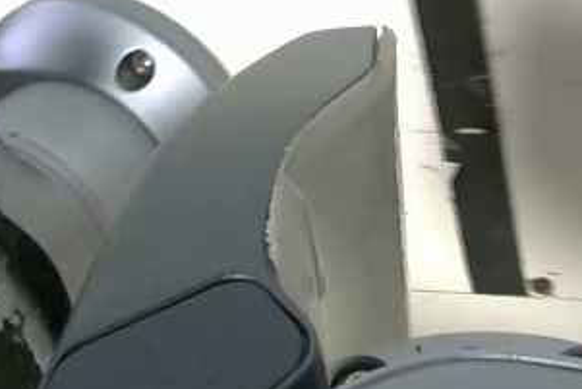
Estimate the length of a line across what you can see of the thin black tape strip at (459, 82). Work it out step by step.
True size ~ 1.9 cm
Endpoints: (430, 88), (490, 76)
Size in pixels = sqrt((490 - 430)**2 + (88 - 76)**2) = 61 px
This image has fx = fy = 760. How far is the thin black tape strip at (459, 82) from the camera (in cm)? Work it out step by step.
Distance from the camera = focal length * true size / size in pixels = 760 * 1.9 / 61 = 23.7 cm
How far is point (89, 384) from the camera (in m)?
0.067
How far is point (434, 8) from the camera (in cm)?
21.9
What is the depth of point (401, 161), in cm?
25.0
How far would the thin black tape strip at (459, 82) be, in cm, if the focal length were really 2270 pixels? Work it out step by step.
Distance from the camera = focal length * true size / size in pixels = 2270 * 1.9 / 61 = 70.7 cm
